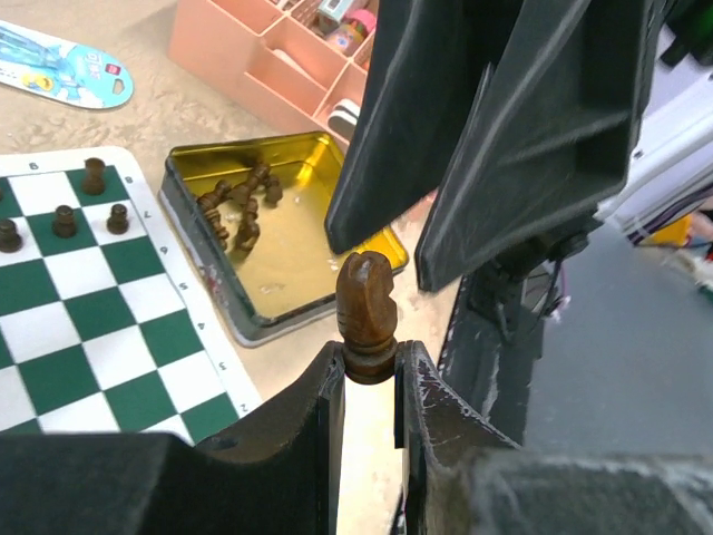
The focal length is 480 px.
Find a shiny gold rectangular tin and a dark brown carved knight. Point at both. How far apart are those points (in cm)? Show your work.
Shiny gold rectangular tin: pixel (304, 240), depth ~ 47.8 cm
Dark brown carved knight: pixel (368, 313), depth ~ 12.3 cm
Gap in the image plane ~ 10.0 cm
Depth gap = 47.8 - 12.3 = 35.5 cm
Straight-line distance = sqrt(gap in the image plane**2 + depth gap**2) = sqrt(10.0**2 + 35.5**2) = 36.9 cm
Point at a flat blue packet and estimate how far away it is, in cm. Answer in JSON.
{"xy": [20, 67], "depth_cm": 40.7}
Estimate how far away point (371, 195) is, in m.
0.140
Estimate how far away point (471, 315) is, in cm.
54.7
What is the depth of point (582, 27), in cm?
13.5
